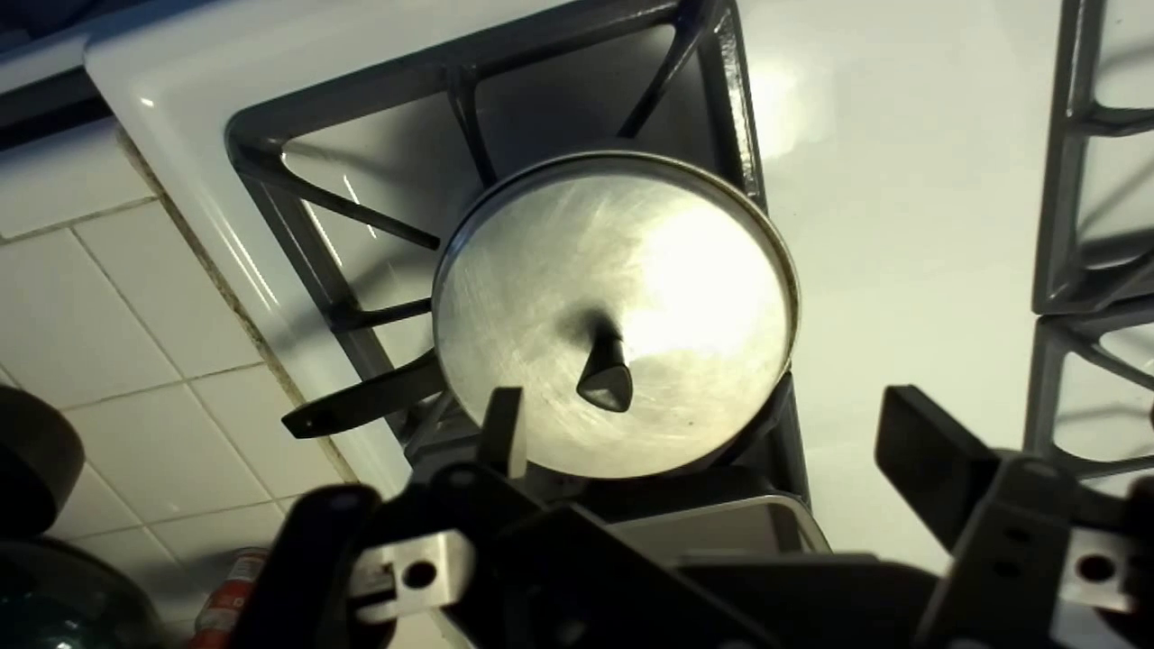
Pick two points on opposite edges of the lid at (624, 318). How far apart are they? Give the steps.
Actual span ≈ 15.3 cm
Opposite edges: (474, 212), (756, 411)
Span in pixels = √((756 − 474)² + (411 − 212)²) = 345 px
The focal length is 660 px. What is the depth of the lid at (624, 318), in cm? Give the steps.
Depth = focal length × actual span / span in pixels = 660 × 15.3 / 345 = 29.3 cm
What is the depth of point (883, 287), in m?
0.380
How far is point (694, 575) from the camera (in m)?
0.090
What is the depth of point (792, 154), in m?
0.340
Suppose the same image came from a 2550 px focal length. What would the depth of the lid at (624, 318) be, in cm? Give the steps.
Depth = focal length × actual span / span in pixels = 2550 × 15.3 / 345 = 113.1 cm
